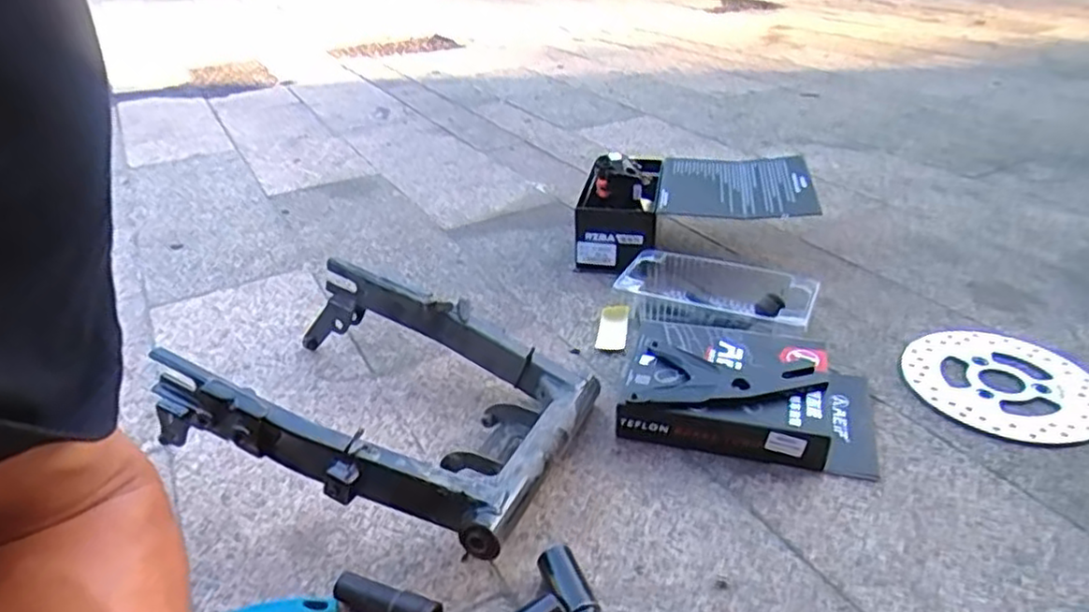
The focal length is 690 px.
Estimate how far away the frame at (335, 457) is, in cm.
61.1
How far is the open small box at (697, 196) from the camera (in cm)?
92.3
